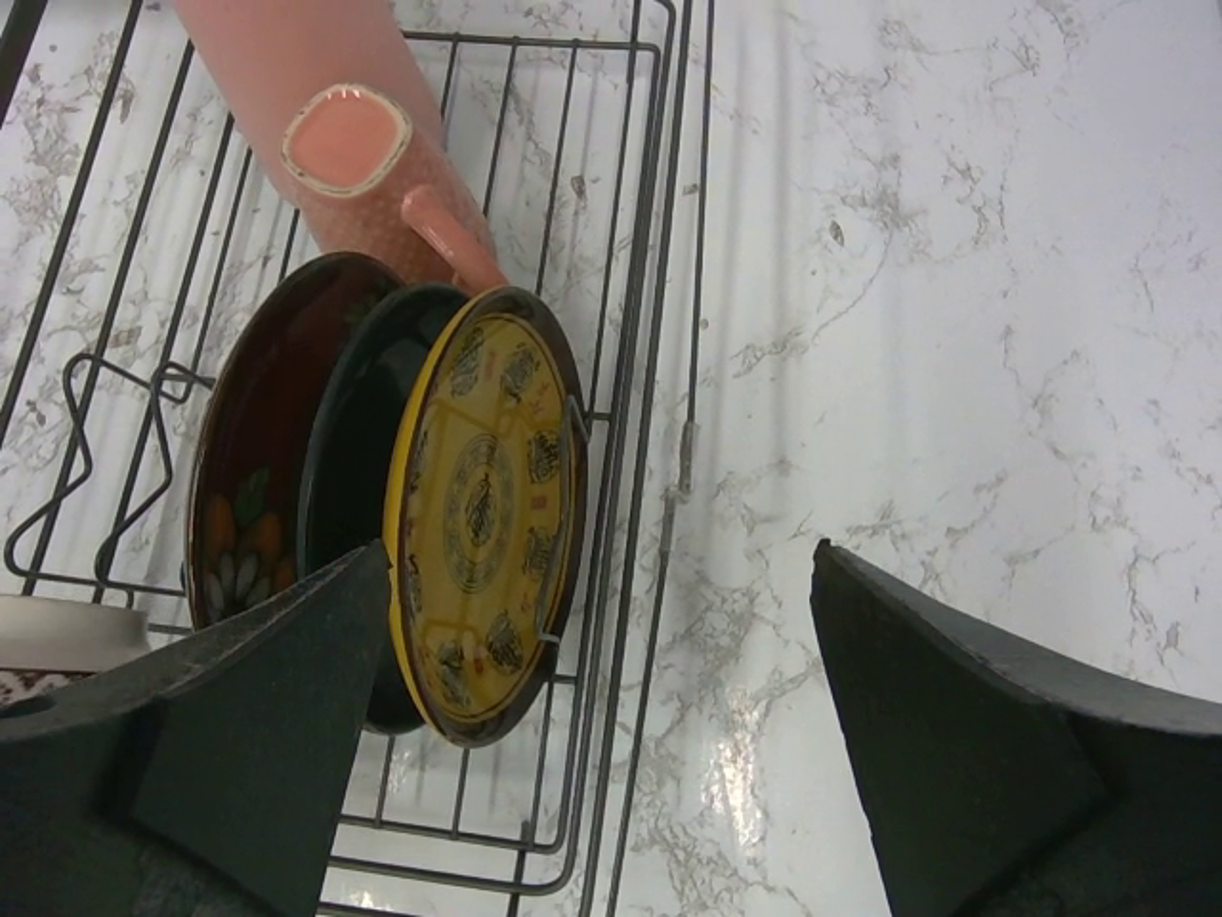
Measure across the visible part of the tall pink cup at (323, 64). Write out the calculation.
Actual span ≈ 7.3 cm
Edge pixels: (231, 108), (398, 29)
Apparent span = √((398 − 231)² + (108 − 29)²) = 185 px
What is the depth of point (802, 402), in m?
0.340
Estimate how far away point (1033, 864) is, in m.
0.073
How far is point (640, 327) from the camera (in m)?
0.351
